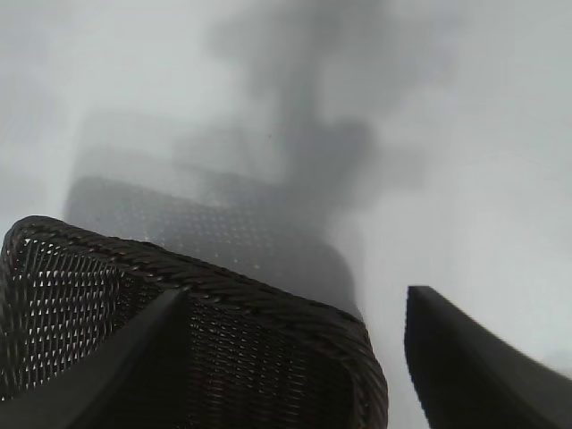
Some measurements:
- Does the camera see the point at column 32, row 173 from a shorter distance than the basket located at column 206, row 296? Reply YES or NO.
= NO.
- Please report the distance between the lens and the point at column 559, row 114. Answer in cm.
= 29.7
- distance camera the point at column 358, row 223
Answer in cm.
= 34.2
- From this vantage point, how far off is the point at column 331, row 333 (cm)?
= 22.7
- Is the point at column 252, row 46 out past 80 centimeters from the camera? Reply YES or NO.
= NO.
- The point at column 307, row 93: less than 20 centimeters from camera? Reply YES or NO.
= NO.
